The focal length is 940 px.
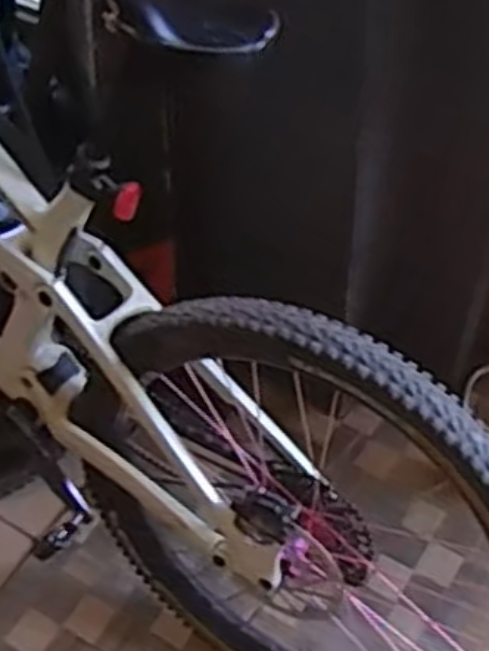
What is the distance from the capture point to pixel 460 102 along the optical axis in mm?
1237

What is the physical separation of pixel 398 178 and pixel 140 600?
805mm

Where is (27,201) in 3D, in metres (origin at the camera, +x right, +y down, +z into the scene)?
(-0.268, -0.153, 1.204)

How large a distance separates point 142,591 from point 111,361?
1.821 feet

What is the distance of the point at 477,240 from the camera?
1.405 m

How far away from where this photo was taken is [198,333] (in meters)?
1.121

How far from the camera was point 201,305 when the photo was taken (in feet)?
3.688

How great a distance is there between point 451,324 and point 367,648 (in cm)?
53.6

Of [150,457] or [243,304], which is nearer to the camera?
[243,304]

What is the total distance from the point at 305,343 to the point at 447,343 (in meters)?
0.587

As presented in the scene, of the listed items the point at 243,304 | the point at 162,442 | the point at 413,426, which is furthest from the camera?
the point at 162,442

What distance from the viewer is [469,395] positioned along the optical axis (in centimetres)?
178.1

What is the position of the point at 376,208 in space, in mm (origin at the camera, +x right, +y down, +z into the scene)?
(194, -171, 1375)

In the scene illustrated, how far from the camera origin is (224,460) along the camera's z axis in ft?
4.313

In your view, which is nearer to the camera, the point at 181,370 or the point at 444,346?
the point at 181,370

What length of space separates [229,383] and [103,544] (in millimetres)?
627

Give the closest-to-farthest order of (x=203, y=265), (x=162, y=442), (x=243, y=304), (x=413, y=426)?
(x=413, y=426) → (x=243, y=304) → (x=162, y=442) → (x=203, y=265)

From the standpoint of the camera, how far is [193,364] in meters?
1.195

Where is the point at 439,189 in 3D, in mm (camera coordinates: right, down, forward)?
(280, -195, 1339)

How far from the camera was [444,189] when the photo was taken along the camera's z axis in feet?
4.380

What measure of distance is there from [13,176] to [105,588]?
74.9 cm

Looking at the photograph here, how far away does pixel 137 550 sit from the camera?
4.766 feet
